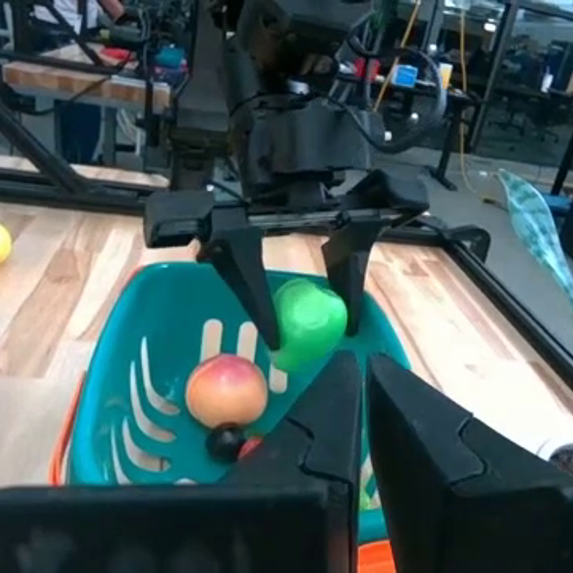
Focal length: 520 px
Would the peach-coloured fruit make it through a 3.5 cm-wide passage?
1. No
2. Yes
1
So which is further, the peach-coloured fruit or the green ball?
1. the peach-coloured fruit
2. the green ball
1
